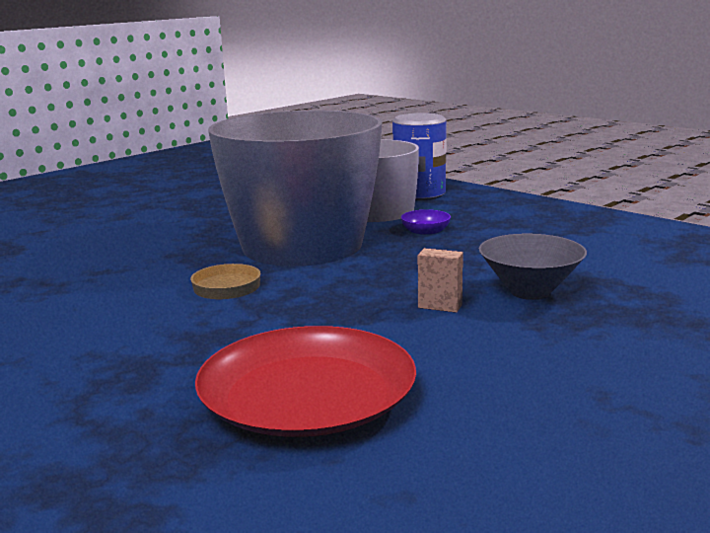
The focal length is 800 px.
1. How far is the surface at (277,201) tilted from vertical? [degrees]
11
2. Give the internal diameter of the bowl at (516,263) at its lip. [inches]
4
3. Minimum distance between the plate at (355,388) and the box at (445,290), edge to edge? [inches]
4
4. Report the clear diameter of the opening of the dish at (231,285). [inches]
3
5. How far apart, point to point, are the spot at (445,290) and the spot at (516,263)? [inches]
4
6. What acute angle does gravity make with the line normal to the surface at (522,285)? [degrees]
53
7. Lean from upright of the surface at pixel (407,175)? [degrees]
4
